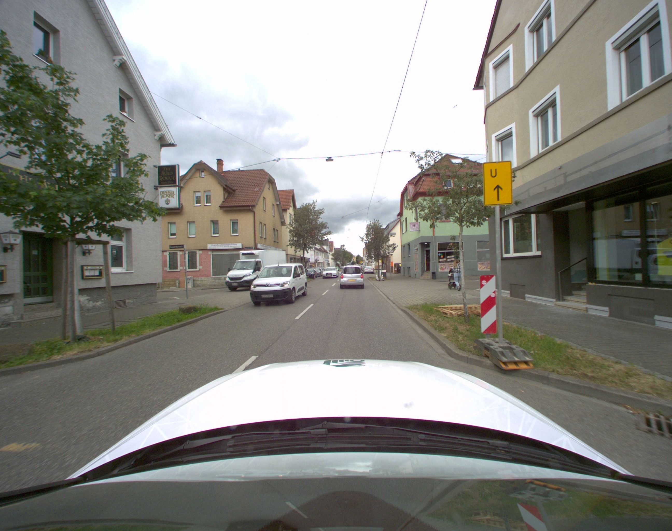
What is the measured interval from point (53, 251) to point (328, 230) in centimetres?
2298

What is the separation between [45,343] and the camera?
535 centimetres

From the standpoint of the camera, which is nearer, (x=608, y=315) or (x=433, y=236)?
(x=608, y=315)

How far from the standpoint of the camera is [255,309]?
9.74 m

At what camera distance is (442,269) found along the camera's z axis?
23339mm

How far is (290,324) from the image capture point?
6751 millimetres

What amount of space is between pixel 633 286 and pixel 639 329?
1.18m

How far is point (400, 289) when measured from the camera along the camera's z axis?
15302mm

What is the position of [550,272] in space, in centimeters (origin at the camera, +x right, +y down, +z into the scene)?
(664, 26, 797)

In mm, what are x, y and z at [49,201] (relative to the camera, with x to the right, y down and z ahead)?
(-5671, -1209, 4888)

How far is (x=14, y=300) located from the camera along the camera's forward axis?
712 centimetres

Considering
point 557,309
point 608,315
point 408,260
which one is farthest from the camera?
point 408,260

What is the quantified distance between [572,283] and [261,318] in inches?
382

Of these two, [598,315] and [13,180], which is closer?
[13,180]

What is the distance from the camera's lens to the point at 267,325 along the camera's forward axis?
681 cm

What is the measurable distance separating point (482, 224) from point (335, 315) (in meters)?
4.87

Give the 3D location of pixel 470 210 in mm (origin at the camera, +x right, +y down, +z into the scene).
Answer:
(11922, -4824, 23133)

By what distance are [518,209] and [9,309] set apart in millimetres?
14842

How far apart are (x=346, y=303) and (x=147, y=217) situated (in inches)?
275

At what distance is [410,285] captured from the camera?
702 inches

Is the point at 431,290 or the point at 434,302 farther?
the point at 431,290

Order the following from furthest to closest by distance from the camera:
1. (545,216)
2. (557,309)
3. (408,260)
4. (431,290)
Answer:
(408,260)
(431,290)
(545,216)
(557,309)

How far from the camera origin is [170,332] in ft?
21.3
